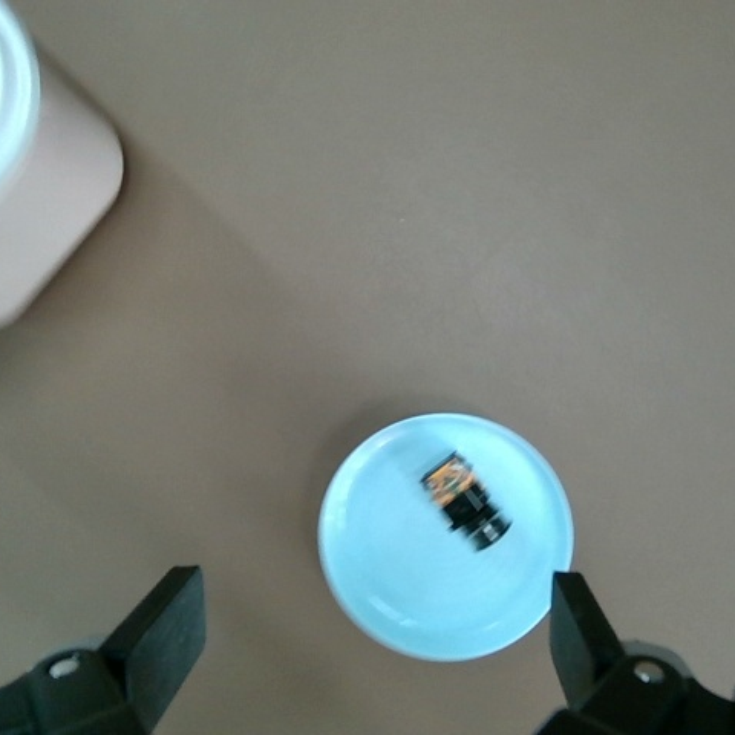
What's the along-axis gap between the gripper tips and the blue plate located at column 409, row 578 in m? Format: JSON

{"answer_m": 0.277}

